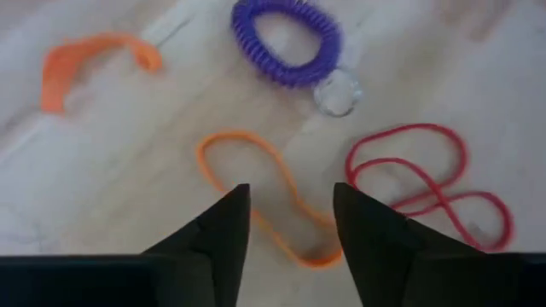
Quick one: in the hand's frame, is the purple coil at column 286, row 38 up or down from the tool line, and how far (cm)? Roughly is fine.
Up 6 centimeters
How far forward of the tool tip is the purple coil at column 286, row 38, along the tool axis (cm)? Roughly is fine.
5 centimeters
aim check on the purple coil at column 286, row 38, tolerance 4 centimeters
No
